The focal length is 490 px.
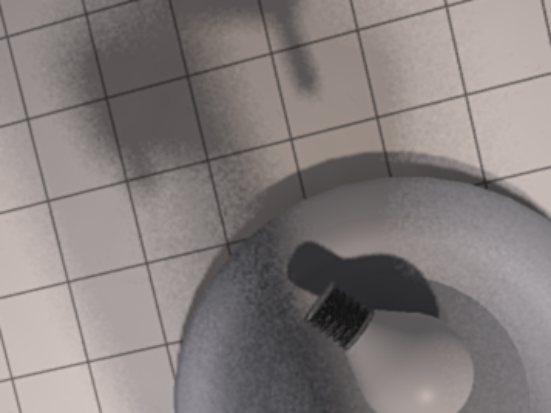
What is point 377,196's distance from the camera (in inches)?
10.50

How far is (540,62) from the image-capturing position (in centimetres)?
28.5

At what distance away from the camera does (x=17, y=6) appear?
0.311 meters

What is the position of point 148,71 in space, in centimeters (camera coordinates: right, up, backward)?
(-7.3, 7.6, -30.2)

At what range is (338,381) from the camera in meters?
0.274

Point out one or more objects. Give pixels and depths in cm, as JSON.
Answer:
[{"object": "bulb", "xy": [398, 358], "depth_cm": 21.9}]

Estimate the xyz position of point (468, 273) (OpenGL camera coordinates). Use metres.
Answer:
(0.107, -0.038, -0.270)

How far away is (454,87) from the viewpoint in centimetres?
28.7

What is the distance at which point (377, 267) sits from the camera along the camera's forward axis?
10.85 inches

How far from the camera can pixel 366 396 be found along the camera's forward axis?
0.762 feet

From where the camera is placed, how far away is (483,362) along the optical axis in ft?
0.881
